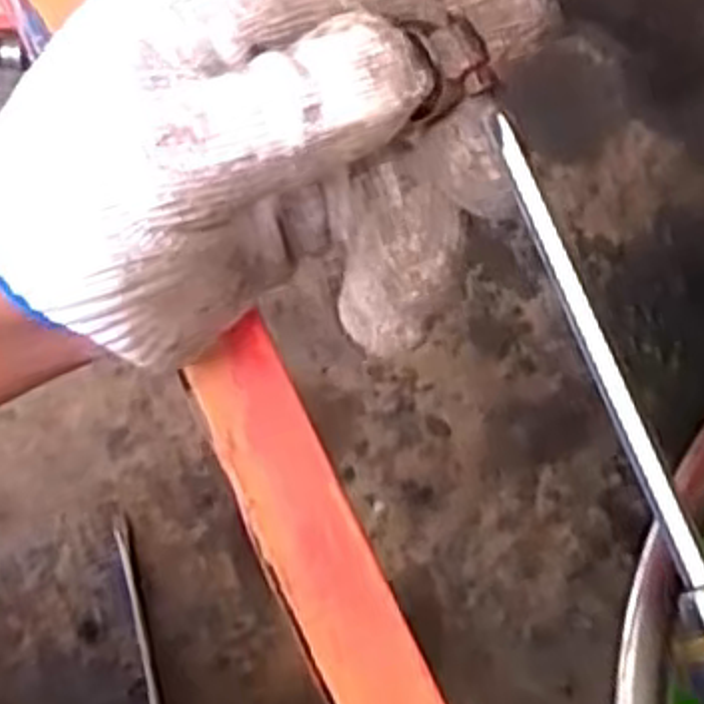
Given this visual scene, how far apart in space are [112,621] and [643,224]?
44.5 centimetres

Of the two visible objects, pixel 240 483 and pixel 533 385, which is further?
pixel 533 385

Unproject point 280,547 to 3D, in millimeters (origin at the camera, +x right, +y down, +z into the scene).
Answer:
(-20, 54, 330)

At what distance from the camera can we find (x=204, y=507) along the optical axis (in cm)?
77.4

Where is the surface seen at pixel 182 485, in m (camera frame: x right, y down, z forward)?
(-0.111, 0.087, 0.778)

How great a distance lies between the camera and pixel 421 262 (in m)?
0.264

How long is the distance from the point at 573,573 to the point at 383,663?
46.7 cm

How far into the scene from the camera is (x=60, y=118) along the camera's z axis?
0.891ft

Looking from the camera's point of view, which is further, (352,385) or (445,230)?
(352,385)

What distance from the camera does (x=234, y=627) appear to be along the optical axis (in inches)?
29.77

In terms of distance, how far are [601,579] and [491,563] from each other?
71 millimetres

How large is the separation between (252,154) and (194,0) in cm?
3.8

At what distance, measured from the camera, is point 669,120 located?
85.7cm

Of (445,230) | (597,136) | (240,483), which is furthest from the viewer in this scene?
(597,136)

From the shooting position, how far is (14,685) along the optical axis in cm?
74.7

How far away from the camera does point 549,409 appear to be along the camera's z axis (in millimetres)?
803

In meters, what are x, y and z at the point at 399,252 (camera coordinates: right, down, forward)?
(0.011, -0.023, 0.268)

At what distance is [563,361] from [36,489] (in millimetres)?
363

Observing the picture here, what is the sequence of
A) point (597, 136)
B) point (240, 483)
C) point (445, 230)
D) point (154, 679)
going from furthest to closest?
1. point (597, 136)
2. point (154, 679)
3. point (240, 483)
4. point (445, 230)

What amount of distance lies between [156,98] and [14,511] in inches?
22.45

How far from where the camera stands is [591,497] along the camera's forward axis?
0.784m

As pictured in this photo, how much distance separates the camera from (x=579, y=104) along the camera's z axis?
0.866m
